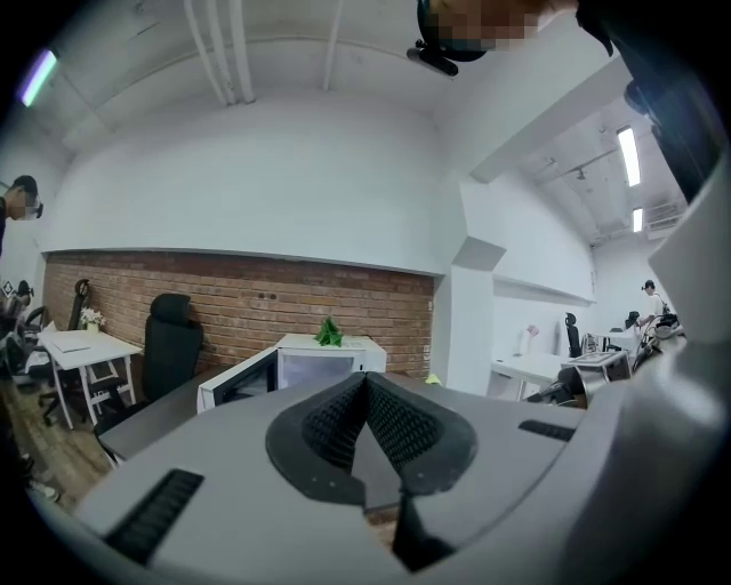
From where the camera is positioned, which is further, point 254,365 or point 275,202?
point 275,202

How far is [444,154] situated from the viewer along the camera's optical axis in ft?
4.03

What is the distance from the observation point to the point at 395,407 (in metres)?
0.08

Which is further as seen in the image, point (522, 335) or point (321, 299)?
point (522, 335)

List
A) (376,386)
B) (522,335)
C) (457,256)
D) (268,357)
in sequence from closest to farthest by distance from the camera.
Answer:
(376,386) → (268,357) → (457,256) → (522,335)

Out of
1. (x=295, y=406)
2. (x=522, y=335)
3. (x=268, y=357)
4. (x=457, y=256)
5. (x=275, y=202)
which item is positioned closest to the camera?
(x=295, y=406)

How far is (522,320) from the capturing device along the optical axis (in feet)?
4.83

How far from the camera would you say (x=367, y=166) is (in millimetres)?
1022

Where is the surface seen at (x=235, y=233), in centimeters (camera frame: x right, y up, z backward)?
(-69.9, 31.0, -77.7)

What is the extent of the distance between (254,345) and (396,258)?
0.97 meters

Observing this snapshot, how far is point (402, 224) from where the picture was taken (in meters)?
1.03

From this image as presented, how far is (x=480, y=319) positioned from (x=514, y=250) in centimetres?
89.3

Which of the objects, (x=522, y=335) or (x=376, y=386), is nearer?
(x=376, y=386)

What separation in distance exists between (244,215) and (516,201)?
257.0 cm

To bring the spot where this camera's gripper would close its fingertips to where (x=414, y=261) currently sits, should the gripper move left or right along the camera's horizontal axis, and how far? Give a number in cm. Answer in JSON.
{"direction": "right", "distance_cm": 29.1}

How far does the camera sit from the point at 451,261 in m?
1.02

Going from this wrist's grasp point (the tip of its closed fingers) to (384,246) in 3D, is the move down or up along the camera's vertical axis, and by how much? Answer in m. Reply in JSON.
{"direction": "up", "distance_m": 0.316}

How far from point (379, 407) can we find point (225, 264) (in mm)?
1165

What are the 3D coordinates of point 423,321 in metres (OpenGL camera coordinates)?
(0.400, -0.214, -1.149)

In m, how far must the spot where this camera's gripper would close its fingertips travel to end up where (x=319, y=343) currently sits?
0.62

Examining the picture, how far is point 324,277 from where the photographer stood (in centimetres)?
101.0

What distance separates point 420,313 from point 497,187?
61.73 inches

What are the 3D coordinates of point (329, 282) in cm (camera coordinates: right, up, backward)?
(-21.5, 4.9, -101.4)

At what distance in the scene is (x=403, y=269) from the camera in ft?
3.33

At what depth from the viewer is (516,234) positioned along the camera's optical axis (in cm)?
136.1

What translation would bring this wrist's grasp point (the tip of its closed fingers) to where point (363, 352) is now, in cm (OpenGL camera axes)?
(-1.4, -18.6, -53.6)

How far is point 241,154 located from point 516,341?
2855 mm
